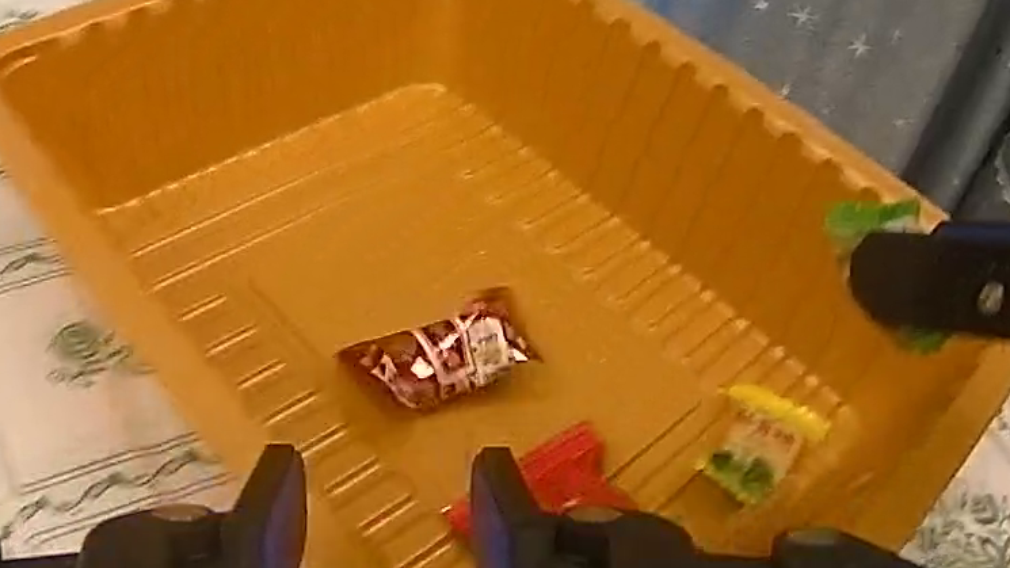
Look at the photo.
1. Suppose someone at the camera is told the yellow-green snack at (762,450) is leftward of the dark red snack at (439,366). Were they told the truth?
no
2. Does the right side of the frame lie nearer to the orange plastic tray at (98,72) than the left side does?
no
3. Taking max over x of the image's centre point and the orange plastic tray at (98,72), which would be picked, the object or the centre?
the centre
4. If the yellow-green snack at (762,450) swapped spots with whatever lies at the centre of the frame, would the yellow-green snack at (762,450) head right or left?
left
